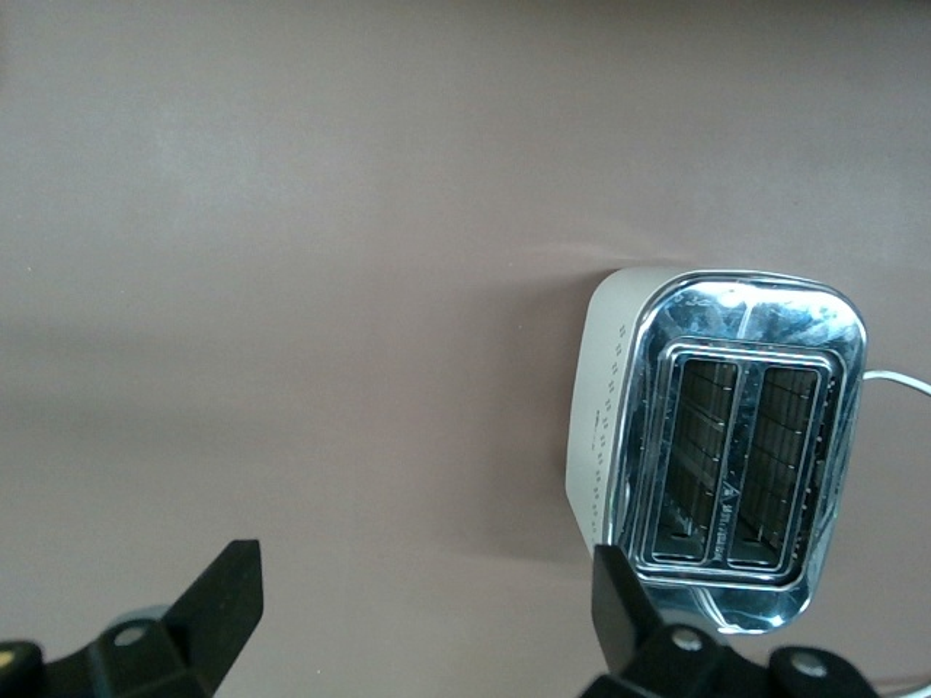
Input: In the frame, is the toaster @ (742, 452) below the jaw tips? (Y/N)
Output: N
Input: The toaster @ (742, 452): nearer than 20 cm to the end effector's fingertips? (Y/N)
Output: N
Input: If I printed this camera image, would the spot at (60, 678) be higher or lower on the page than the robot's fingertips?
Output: lower
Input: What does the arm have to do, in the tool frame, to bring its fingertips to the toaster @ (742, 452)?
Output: 19.0 cm right, 2.9 cm down, 19.6 cm forward
